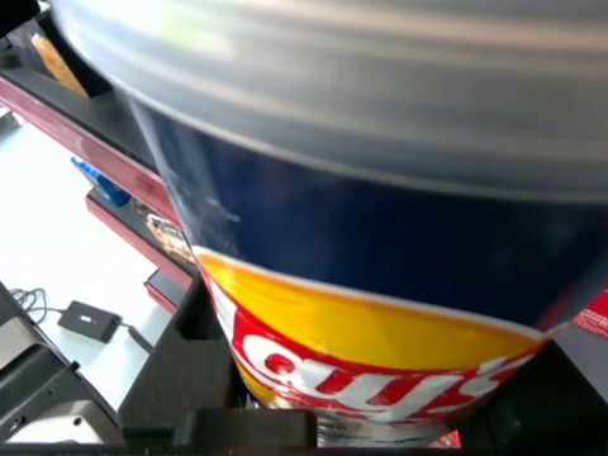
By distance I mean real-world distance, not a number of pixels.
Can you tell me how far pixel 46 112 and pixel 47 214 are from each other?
1482 millimetres

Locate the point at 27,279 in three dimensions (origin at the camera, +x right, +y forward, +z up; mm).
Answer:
(-1106, 1662, -206)

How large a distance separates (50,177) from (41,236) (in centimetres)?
35.4

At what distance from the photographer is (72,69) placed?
1.700 feet

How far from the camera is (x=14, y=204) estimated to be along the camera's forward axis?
1938 millimetres

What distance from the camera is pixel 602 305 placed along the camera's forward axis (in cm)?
23.7

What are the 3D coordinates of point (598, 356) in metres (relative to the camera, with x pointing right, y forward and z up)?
(0.185, 0.253, -0.081)

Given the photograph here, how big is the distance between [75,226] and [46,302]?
342 millimetres

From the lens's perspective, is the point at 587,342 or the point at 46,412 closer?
the point at 587,342

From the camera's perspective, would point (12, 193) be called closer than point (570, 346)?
No

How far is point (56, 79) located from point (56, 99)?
0.096 feet

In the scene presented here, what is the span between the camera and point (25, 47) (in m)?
0.560

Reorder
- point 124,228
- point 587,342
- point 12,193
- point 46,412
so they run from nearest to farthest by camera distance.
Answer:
point 587,342 → point 46,412 → point 124,228 → point 12,193

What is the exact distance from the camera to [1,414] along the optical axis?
0.416 m

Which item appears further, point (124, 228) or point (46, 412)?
point (124, 228)

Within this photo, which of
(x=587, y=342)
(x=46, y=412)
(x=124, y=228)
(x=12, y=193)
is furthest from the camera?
(x=12, y=193)

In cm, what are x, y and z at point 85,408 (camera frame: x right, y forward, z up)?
(-21.7, 41.1, -17.9)

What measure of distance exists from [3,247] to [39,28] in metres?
1.681

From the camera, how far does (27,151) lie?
7.065 feet

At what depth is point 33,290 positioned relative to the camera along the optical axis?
1.622 meters

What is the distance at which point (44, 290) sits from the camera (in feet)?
5.272

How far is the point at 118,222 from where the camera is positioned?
1.003 meters

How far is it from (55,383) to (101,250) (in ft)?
4.326
